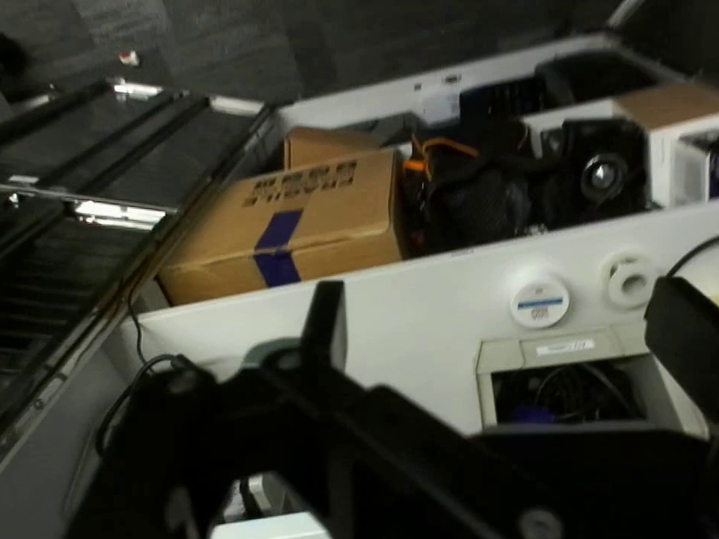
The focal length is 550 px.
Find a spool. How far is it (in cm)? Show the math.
Pixel: (618, 279)
Edge pixels: (615, 307), (642, 257)
Apparent size = √((642 - 615)² + (307 - 257)²) = 57 px
Actual size ≈ 6.4 cm
Depth = focal length · actual size / apparent size = 550 · 6.4 / 57 = 61.8 cm
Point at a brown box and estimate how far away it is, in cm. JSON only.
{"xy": [340, 216], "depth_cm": 80.6}
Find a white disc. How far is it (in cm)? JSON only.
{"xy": [540, 300], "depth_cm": 62.9}
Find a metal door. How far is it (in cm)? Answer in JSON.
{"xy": [114, 211], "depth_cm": 82.1}
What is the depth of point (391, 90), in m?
1.412
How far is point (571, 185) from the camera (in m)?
0.837
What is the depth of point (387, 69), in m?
1.545
